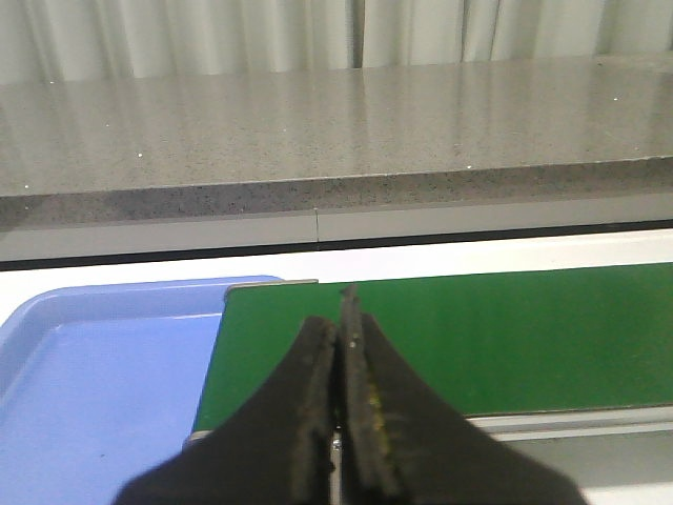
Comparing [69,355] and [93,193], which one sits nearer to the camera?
[69,355]

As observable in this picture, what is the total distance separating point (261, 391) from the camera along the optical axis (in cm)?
8.0

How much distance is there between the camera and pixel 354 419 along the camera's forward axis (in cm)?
7.9

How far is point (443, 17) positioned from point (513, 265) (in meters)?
0.679

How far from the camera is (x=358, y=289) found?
0.424 metres

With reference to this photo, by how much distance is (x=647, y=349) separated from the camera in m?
0.351

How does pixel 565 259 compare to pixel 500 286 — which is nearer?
pixel 500 286

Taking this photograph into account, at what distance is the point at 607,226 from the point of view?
635 millimetres

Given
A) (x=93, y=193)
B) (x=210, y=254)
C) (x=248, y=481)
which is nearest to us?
(x=248, y=481)

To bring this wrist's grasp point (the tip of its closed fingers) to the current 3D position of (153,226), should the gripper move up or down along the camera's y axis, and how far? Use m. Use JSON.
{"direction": "up", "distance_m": 0.038}

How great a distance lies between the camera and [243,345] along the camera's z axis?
1.220ft

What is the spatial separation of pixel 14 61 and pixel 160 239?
727mm

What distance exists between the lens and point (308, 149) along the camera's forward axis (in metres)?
0.658

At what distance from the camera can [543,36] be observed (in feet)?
3.614

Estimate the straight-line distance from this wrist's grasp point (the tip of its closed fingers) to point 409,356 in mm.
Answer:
250

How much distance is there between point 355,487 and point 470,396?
27.3 cm

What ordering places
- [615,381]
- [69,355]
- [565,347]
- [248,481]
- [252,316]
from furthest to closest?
[69,355], [252,316], [565,347], [615,381], [248,481]

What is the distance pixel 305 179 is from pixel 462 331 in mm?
269

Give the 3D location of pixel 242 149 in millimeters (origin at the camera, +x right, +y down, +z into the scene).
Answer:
(-122, -105, 666)

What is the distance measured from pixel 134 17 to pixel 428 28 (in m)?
0.586

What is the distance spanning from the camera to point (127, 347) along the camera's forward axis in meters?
0.471

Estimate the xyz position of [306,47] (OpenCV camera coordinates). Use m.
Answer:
(-0.064, -0.384, 1.088)

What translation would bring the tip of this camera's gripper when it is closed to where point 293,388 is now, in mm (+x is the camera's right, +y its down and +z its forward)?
(-6, -9, -36)

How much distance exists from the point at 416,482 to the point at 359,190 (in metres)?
0.537

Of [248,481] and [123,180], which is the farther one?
[123,180]

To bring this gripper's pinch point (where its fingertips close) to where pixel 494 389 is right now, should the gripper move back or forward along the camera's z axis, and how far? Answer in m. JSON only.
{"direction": "forward", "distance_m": 0.210}

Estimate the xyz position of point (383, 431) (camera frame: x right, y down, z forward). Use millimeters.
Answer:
(6, 26, 67)
